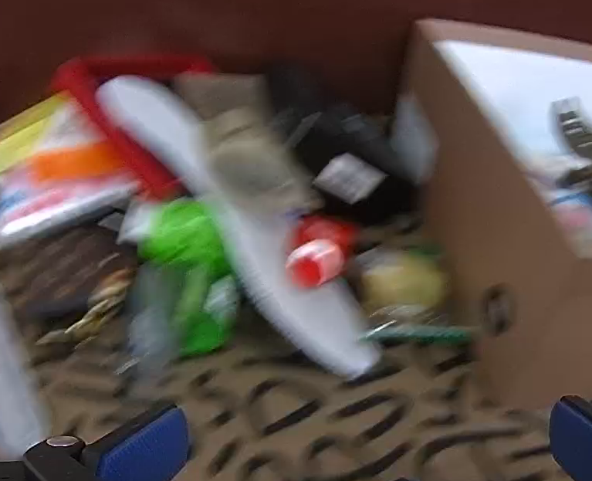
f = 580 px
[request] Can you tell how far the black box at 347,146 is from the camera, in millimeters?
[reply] From where the picture was taken, the black box at 347,146 is about 357 millimeters away.
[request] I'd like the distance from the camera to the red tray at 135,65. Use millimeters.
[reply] The camera is separated from the red tray at 135,65 by 359 millimeters.
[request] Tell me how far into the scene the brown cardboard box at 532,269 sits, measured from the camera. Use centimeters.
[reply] The camera sees the brown cardboard box at 532,269 at a depth of 25.1 centimeters.
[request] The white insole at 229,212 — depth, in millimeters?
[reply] The distance from the camera to the white insole at 229,212 is 299 millimeters.
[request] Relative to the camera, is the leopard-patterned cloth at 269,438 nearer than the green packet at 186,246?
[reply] yes
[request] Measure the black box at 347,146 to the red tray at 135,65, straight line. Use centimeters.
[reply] The Euclidean distance from the black box at 347,146 to the red tray at 135,65 measures 15.1 centimeters.
